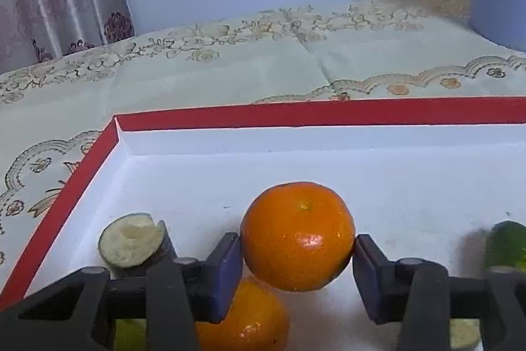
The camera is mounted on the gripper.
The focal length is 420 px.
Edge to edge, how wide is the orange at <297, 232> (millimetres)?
~39 mm

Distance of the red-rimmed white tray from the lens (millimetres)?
~254 mm

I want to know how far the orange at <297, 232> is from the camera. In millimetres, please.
~137 mm

